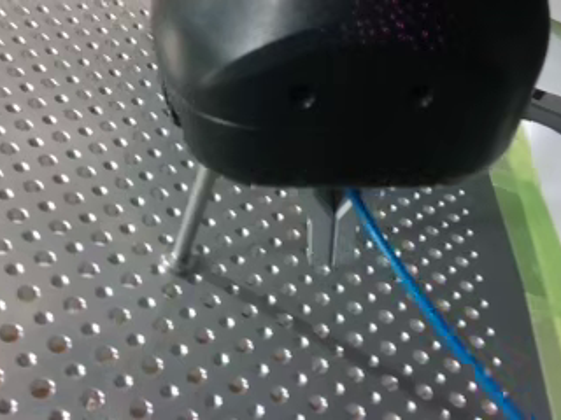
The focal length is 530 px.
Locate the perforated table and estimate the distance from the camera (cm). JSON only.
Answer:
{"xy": [46, 263], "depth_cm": 25.8}

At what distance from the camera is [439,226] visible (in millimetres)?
370

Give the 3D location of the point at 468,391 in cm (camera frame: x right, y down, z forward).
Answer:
(10.4, 10.0, 28.9)

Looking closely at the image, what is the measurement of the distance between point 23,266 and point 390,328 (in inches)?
7.57

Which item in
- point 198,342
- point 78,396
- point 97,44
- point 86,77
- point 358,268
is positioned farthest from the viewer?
point 97,44

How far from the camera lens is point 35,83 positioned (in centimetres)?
32.6

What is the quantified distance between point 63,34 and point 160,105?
0.08m

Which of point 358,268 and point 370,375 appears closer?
point 370,375

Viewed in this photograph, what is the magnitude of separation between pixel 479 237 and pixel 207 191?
224 mm

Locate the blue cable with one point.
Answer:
[423, 307]

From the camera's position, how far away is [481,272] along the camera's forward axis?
355 millimetres

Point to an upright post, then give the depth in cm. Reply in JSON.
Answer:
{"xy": [191, 219], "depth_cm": 25.3}

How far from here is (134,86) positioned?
35.4cm

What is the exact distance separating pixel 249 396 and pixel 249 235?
0.311ft

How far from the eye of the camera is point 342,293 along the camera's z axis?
11.97 inches

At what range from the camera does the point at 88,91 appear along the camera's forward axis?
337 mm

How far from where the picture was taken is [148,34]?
1.300ft

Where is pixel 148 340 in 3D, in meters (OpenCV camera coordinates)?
(-0.061, 0.061, 0.247)

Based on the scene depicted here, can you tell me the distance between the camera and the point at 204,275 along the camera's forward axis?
0.28m

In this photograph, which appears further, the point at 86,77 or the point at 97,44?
the point at 97,44
